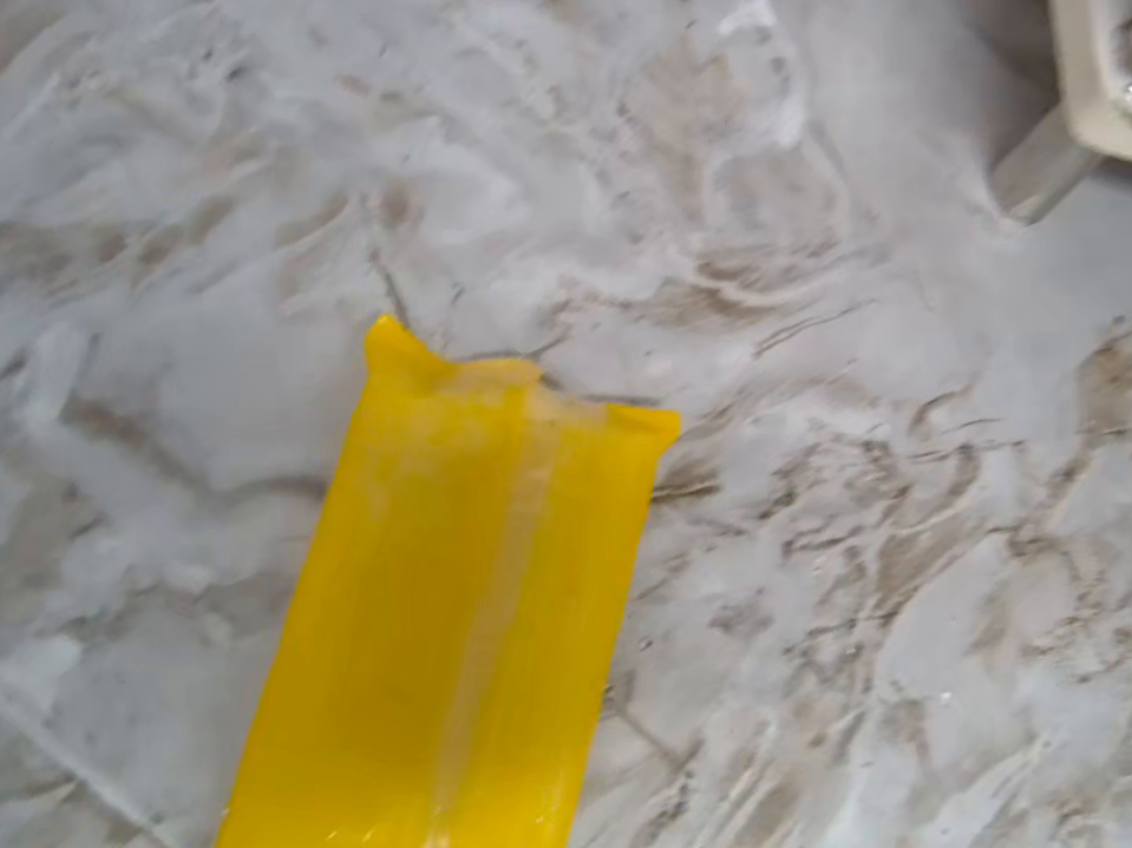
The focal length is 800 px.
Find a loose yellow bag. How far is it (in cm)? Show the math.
Pixel: (444, 663)
Edge pixels: (243, 747), (570, 830)
Size in the image = √((570 − 243)² + (830 − 747)²) = 337 px
True size ≈ 8.0 cm
Depth = focal length × true size / size in the image = 800 × 8.0 / 337 = 19.0 cm
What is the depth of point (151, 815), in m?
0.199
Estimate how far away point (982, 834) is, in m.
0.258
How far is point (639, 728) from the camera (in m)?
0.236
